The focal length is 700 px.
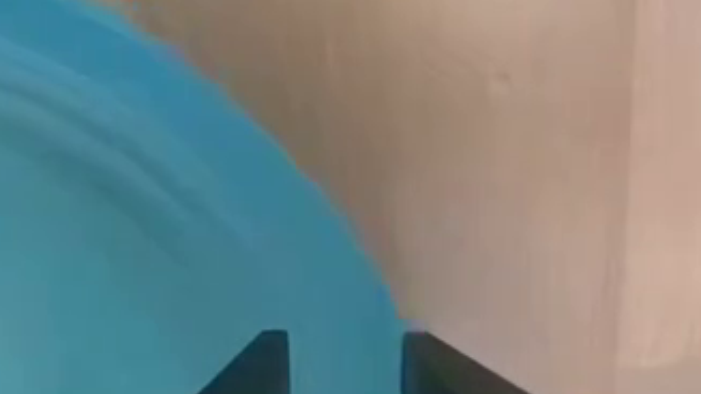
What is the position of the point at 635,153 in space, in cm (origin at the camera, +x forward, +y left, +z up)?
(14.6, -5.6, 0.8)

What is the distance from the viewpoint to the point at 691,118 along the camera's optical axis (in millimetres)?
144

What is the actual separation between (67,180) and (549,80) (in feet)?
0.313

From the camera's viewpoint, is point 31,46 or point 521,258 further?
point 521,258

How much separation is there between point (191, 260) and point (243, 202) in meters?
0.016

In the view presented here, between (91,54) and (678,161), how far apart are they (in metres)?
0.116

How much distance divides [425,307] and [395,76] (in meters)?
0.051

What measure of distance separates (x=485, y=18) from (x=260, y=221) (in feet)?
0.188

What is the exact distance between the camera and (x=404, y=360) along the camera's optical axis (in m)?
0.102

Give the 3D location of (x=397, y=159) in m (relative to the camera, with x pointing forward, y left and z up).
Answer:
(0.145, -0.009, 0.007)

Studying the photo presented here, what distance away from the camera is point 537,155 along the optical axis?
0.145 m

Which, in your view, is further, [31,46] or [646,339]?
[646,339]

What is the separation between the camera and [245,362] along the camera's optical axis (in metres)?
0.090

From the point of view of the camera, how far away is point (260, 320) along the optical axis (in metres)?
0.141

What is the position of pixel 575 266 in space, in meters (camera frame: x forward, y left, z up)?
(0.153, -0.048, -0.015)

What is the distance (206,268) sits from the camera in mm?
139

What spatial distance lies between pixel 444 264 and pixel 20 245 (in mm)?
89

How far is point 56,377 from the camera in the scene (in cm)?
14.2

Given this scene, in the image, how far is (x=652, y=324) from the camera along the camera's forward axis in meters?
0.159

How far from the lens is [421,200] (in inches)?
5.80
